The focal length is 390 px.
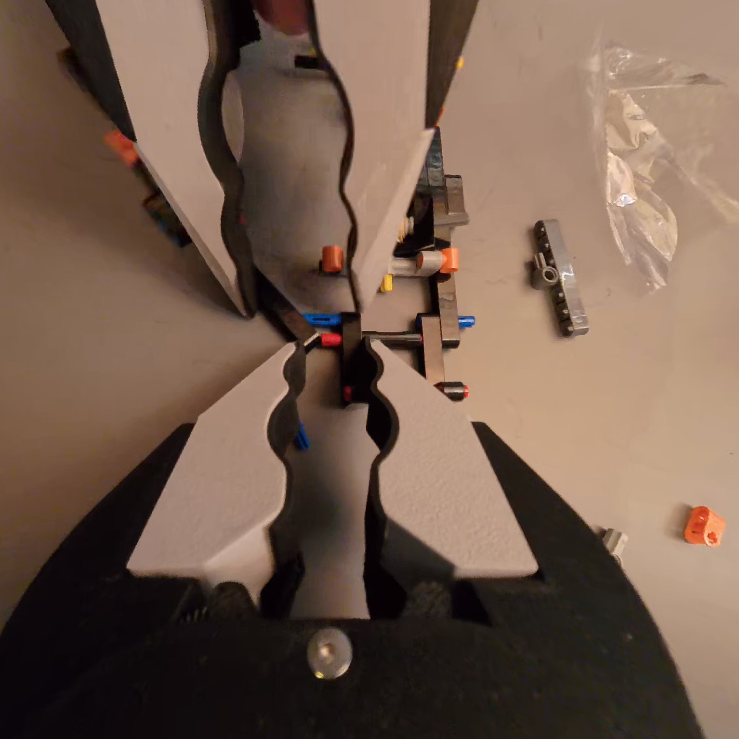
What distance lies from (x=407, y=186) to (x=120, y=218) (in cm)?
11.7

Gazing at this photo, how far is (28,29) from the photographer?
15.8 centimetres

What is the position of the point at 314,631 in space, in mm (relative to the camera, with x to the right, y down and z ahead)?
(-8, 35, 50)

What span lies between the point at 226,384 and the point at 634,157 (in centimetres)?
23.1

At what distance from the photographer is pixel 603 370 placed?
0.18 meters

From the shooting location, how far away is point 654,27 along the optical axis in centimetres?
24.3

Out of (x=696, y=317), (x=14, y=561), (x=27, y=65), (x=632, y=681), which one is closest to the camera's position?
(x=632, y=681)

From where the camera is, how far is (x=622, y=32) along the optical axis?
9.31 inches

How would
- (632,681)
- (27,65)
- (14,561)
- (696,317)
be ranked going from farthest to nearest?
(696,317)
(27,65)
(14,561)
(632,681)

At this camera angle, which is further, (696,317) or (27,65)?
(696,317)

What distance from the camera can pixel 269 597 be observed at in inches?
5.17

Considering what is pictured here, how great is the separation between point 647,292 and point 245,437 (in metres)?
0.20

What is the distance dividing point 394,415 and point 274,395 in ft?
0.10

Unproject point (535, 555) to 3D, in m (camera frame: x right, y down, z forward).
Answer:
(0.027, 0.031, 0.067)

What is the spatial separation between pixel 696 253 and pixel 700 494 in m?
0.12

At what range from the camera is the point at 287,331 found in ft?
0.50

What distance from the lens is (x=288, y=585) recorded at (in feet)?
0.44

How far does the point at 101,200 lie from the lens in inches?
5.87

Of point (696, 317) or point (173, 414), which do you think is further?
point (696, 317)

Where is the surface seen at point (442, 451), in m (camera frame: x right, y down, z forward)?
(0.015, 0.018, 0.087)

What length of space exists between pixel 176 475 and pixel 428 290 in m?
0.13

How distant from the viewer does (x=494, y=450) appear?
3.49 inches
